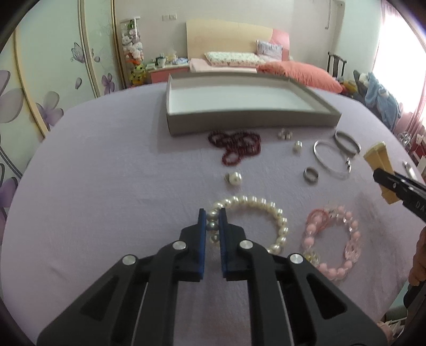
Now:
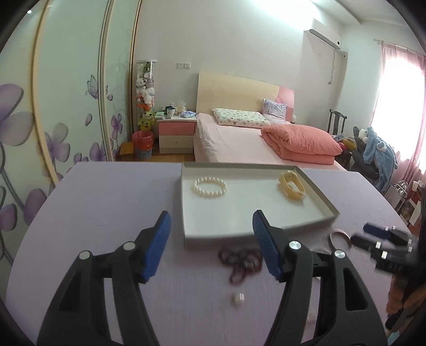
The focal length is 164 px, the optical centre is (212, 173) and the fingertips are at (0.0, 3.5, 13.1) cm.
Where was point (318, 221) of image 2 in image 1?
[319, 113]
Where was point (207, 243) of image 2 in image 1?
[196, 128]
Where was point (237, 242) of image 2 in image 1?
[230, 127]
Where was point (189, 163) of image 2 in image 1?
[177, 76]
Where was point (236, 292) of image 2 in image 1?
[231, 172]
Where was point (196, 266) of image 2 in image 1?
[182, 149]
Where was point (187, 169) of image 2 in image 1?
[175, 80]
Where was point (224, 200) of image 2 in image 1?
[214, 94]
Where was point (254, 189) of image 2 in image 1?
[246, 91]
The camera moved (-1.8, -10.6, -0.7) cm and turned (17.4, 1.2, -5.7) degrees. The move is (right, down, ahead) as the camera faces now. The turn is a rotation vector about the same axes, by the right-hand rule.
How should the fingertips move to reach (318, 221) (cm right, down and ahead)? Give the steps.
Match in image 1: (319, 113)
Lens distortion: too large to triangulate
Depth: about 25.7 cm
Right of the camera: about 20.3 cm
Down from the camera: about 9.2 cm
Offset = (right, down, depth) - fingertips = (20.3, 9.2, 25.7) - (0.0, 3.5, 13.1) = (20.3, 5.7, 12.6) cm
Is that point where the fingertips would close? no
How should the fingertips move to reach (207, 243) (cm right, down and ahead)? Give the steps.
Match in image 1: (196, 128)
Lens distortion: too large to triangulate
Depth: about 22.5 cm
Right of the camera: about -0.7 cm
Down from the camera: about 10.3 cm
Offset = (right, down, depth) - fingertips = (-0.7, 10.3, 22.5) - (0.0, 3.5, 13.1) = (-0.7, 6.8, 9.4) cm
Is that point where the fingertips would close? no
